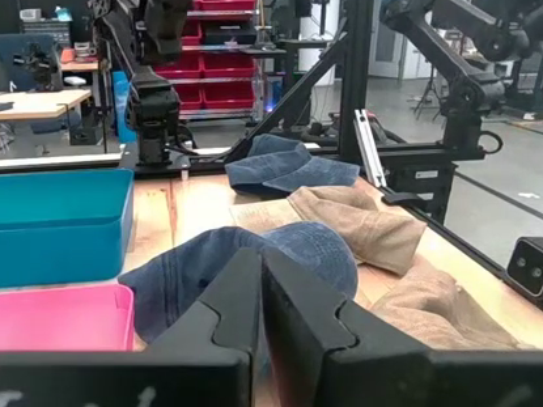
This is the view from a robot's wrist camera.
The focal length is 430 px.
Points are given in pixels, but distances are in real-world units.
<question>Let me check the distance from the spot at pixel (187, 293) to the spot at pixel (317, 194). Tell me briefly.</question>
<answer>approx 10.8in</answer>
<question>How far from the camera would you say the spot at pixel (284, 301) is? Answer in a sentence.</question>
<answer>It's about 3.0in away.</answer>
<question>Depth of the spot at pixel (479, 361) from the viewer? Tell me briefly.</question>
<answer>Roughly 1.4in from the viewpoint.</answer>
